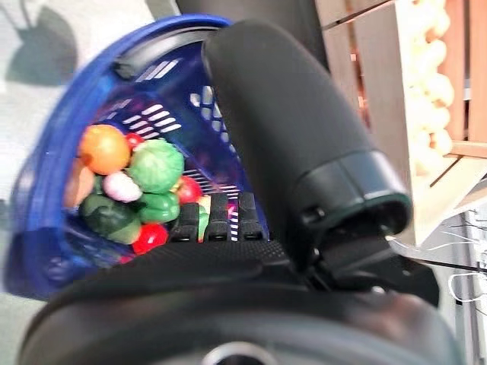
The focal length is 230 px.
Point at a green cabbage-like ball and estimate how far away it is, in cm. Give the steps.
Location: (156, 167)
Endpoints: (136, 148), (174, 183)
Apparent size = √((174 - 136)² + (183 - 148)²) = 52 px
Real size ≈ 8.9 cm
Distance from the camera = focal length · real size / apparent size = 230 · 8.9 / 52 = 39.4 cm
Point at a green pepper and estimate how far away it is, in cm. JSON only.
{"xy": [109, 217], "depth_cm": 39.1}
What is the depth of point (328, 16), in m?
0.351
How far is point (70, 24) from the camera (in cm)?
41.7
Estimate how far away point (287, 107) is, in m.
0.063
